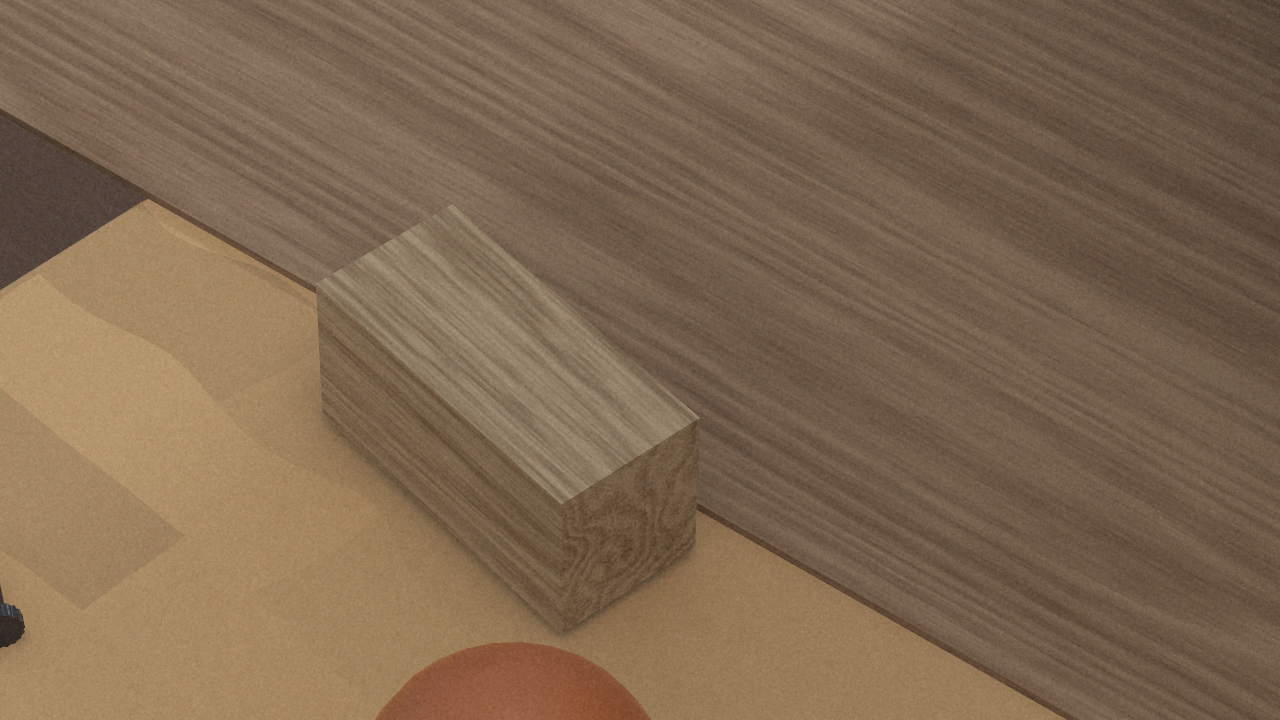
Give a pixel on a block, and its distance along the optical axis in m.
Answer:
(508, 417), 0.878 m

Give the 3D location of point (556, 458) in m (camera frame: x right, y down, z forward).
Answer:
(-0.015, 0.018, 0.872)

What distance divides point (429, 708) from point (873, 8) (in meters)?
0.255

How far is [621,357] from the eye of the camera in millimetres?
889

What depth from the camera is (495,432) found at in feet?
2.873

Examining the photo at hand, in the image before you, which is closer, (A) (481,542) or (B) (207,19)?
(A) (481,542)

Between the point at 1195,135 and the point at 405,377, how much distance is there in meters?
0.194

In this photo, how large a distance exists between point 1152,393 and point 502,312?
13.4 centimetres

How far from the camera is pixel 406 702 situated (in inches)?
32.22

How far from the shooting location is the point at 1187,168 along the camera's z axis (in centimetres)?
97.9

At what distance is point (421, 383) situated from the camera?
0.886m

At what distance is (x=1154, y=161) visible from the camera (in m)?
0.980

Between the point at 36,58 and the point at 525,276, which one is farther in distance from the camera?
the point at 36,58

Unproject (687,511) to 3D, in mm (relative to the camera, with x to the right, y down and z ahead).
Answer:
(9, 29, 896)

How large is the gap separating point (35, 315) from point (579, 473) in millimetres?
139

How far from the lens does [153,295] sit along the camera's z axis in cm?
95.3

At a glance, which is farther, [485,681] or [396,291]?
[396,291]

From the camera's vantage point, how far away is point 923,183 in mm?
975
